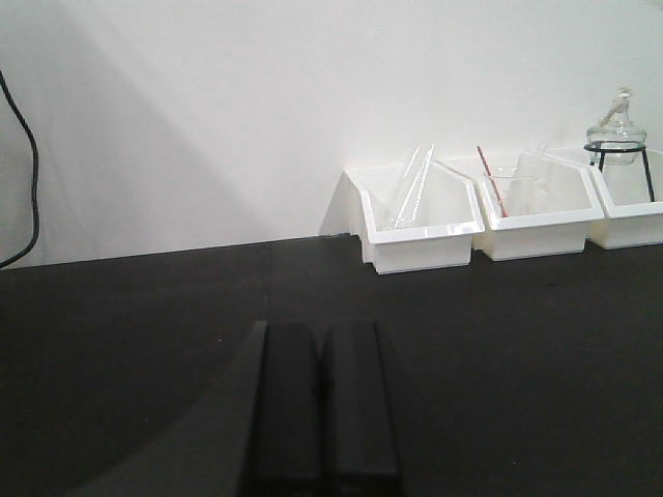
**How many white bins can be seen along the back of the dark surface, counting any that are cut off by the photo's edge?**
There are three white bins.

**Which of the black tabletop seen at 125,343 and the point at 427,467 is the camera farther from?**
The black tabletop seen at 125,343

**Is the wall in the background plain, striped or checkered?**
Plain

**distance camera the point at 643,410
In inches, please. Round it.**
15in

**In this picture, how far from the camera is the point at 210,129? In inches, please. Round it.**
32in

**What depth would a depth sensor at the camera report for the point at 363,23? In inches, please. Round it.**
31in

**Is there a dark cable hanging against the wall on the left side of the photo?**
Yes, there is.

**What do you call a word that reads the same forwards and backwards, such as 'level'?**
A palindrome

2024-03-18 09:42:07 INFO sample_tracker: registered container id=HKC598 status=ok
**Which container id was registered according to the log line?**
HKC598

